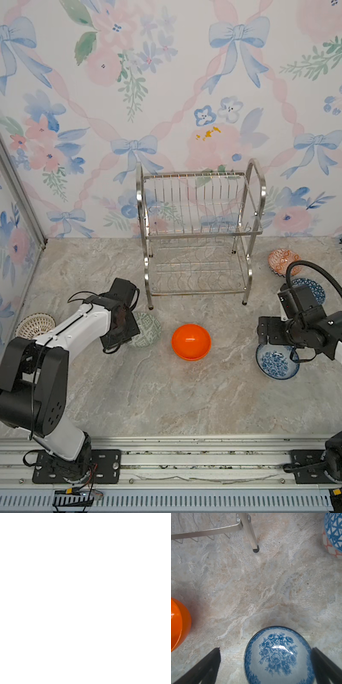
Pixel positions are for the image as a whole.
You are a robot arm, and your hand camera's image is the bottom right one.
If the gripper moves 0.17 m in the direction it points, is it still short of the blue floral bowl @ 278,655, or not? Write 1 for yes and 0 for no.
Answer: 0
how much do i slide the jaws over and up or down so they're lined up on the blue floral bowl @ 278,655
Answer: 0.029 m to the right and 0.104 m down, roughly.
